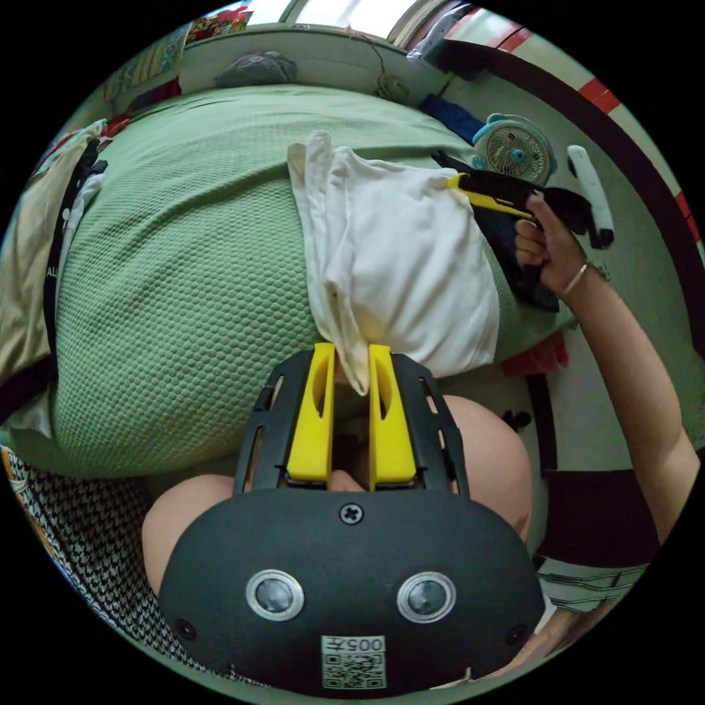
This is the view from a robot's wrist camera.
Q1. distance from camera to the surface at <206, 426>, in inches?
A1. 6.3 inches.

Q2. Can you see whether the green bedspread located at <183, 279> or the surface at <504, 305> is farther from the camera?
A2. The surface at <504, 305>.

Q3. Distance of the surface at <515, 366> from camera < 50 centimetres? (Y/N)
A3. N.

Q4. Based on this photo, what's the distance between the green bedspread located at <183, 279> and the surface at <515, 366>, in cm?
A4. 139.8 centimetres.

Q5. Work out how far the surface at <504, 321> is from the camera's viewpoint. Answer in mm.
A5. 306 millimetres.

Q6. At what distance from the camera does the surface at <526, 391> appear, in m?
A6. 1.143 metres.

